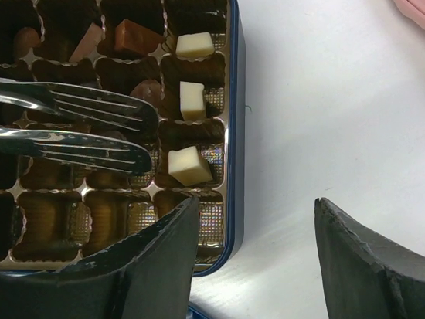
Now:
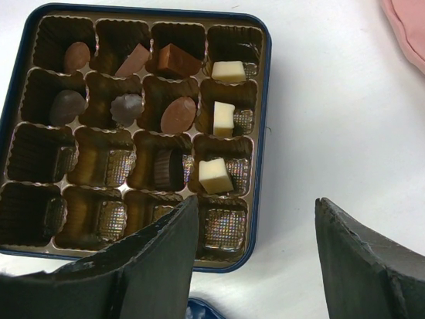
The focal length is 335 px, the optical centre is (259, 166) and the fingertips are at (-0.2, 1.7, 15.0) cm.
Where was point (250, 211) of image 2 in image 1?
[226, 204]
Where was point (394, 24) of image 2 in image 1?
out of view
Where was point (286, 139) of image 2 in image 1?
[267, 117]
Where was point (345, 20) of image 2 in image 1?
out of view
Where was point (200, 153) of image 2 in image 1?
[170, 142]
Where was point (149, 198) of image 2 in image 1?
[118, 196]
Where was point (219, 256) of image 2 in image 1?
[203, 253]
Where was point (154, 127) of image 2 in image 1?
[116, 117]
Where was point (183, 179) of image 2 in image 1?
[151, 173]
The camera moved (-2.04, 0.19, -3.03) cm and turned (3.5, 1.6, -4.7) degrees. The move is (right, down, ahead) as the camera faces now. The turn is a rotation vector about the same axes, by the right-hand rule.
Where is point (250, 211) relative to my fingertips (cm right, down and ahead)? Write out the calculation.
In image 1: (226, 204)
Lens distortion: small
With the camera's turn undone = (226, 204) rotated by (-3.5, -1.6, 4.7) degrees = (212, 222)
Disparity in x = 212 - 250 = -38 px
Pixels from centre = 212 - 259 = -47 px
Depth = (focal length * move right - pixels from centre * move ahead) / disparity = (335 * (-2.04) - (-47) * (-3.03)) / (-38) = (-683.4 - 142.41) / (-38) = -825.81 / (-38) = 21.7 cm
Right of the camera = (x - centre x) * depth / focal length = (250 - 259) * 21.7 / 335 = -0.6 cm
Down from the camera = (y - centre y) * depth / focal length = (211 - 166) * 21.7 / 335 = 2.9 cm
From the fingertips = (right, down, depth) - fingertips = (-0.6, 2.9, 21.7) - (-0.2, 1.7, 15.0) = (-0.4, 1.2, 6.7) cm
Between the fingers? no
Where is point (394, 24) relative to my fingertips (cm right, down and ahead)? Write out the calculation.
In image 1: out of view, so can't triangulate
Depth: about 28.5 cm
Right of the camera: about 11.6 cm
Down from the camera: about -12.2 cm
From the fingertips = (right, down, depth) - fingertips = (11.6, -12.2, 28.5) - (-0.2, 1.7, 15.0) = (11.8, -13.9, 13.5) cm
Between the fingers? no
